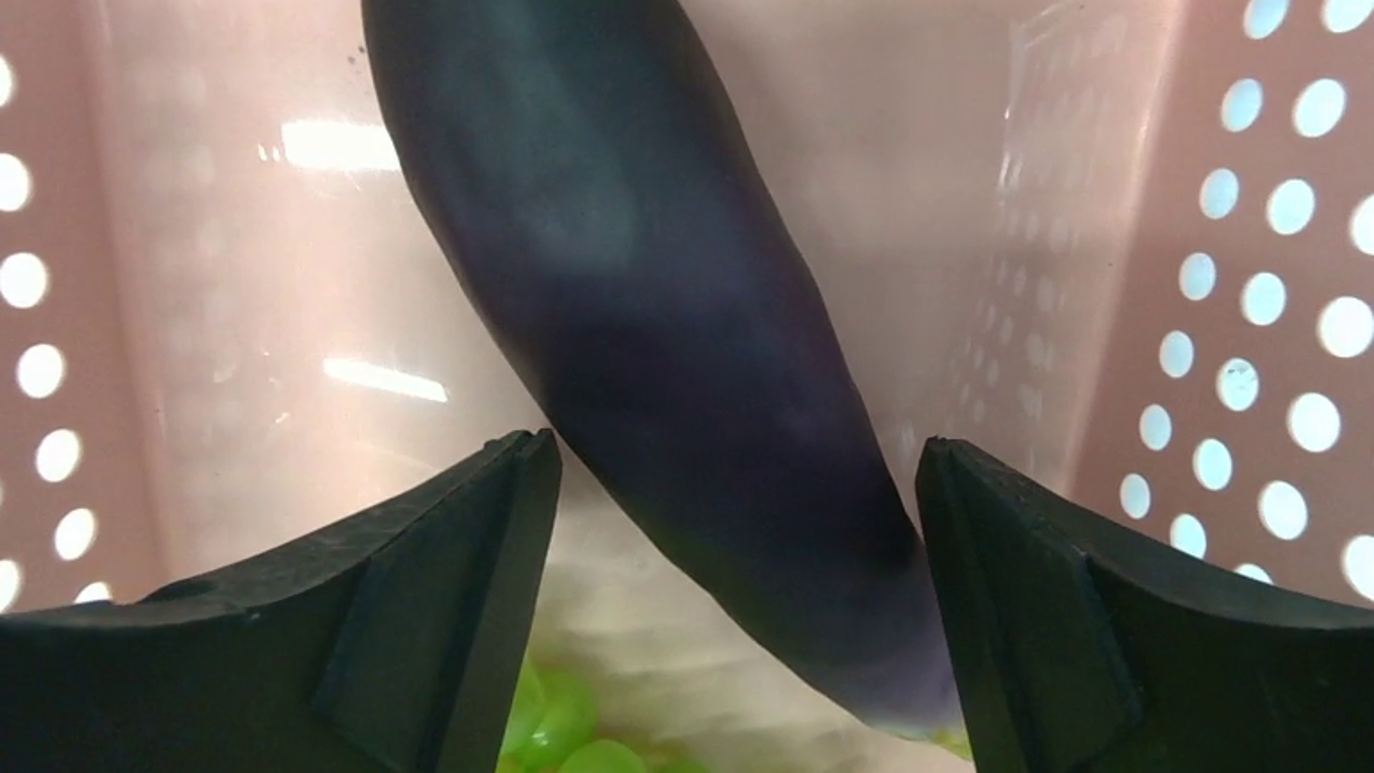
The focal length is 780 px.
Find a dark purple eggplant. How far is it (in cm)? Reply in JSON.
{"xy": [661, 302], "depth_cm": 10.9}
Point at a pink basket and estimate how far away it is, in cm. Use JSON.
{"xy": [1357, 195], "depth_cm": 10.8}
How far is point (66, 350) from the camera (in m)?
0.125
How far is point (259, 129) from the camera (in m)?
0.132
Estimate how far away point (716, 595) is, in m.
0.138
